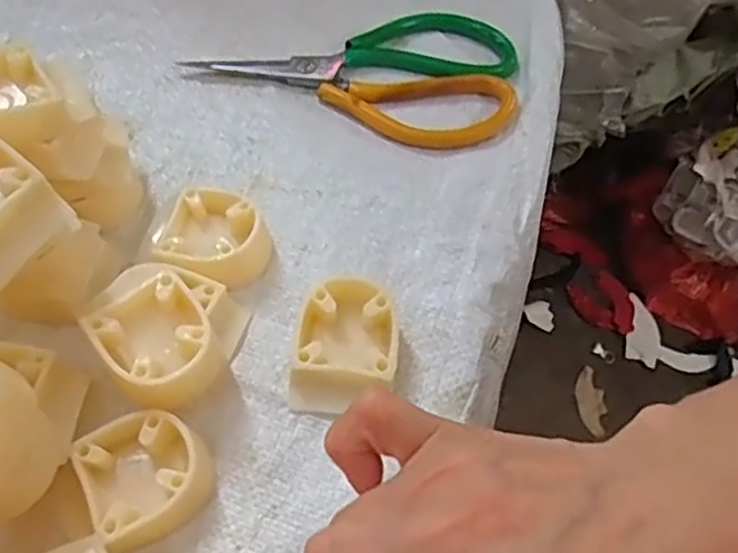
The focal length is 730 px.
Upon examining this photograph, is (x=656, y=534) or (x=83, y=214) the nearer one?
(x=656, y=534)

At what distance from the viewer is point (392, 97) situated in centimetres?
42.2

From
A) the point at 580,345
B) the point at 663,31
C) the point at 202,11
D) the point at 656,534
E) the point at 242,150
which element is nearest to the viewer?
the point at 656,534

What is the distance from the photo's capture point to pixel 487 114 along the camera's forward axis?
1.379ft

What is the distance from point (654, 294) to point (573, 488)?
1051mm

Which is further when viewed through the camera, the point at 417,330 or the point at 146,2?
the point at 146,2

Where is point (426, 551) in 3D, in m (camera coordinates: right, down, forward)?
(0.014, 0.069, 0.183)

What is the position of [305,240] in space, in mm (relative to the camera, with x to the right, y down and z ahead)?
(-33, -19, 371)

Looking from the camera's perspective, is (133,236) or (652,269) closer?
(133,236)

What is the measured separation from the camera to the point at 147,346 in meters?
0.30

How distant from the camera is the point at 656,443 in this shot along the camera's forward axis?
8.74 inches

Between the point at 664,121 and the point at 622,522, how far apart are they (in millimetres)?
1078

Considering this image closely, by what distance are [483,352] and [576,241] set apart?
0.95m

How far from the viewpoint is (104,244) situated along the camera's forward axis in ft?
1.19

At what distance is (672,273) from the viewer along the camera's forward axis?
3.779ft

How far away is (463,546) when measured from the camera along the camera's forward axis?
182 millimetres

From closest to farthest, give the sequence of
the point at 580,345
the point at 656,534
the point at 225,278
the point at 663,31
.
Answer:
the point at 656,534, the point at 225,278, the point at 663,31, the point at 580,345

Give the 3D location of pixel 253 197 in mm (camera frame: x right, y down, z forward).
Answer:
(-62, -42, 384)

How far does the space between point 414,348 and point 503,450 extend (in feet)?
0.42

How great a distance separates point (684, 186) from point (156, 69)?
2.782 feet

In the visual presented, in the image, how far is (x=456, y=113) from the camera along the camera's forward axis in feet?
1.38

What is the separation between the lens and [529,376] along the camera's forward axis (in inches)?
44.75

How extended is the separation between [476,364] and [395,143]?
5.39 inches
